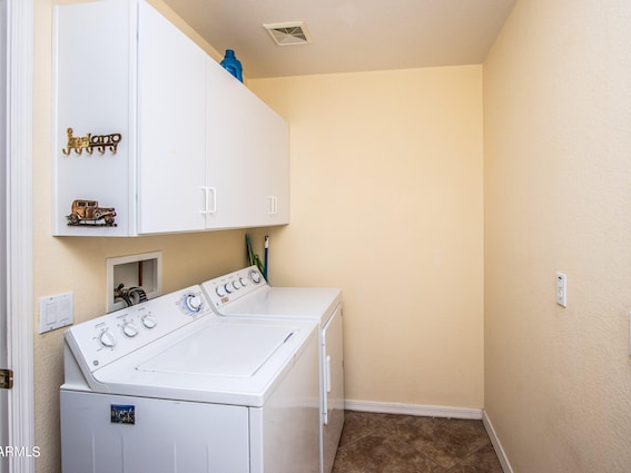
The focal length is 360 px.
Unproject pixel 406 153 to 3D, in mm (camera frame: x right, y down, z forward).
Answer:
(683, -623, 2721)

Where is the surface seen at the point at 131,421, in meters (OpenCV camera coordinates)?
(-0.56, 0.57, 1.13)

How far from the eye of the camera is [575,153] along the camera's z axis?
4.19 feet

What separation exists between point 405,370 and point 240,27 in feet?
8.38

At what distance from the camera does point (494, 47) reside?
7.52ft

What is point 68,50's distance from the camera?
4.14 ft

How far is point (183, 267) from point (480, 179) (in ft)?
6.87

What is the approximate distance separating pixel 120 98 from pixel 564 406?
1936 millimetres

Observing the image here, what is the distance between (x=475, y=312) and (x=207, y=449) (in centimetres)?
216

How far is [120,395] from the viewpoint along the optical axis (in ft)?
3.76

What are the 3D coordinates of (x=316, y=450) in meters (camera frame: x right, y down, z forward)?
(0.01, 1.03, 1.76)

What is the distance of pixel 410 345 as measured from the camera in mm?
2734

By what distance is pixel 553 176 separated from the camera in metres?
1.46

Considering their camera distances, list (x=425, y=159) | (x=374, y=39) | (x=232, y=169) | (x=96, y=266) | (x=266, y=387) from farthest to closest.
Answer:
(x=425, y=159), (x=374, y=39), (x=232, y=169), (x=96, y=266), (x=266, y=387)

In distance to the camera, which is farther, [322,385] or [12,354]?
[322,385]

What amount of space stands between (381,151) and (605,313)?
1909 mm

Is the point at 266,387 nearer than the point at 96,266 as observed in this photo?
Yes

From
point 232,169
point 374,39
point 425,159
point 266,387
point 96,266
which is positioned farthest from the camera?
point 425,159

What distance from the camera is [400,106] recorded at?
8.94 ft

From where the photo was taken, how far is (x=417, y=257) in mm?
2721

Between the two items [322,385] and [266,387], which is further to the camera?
[322,385]

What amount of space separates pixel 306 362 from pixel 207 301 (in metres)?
0.65

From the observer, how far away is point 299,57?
2.51 meters
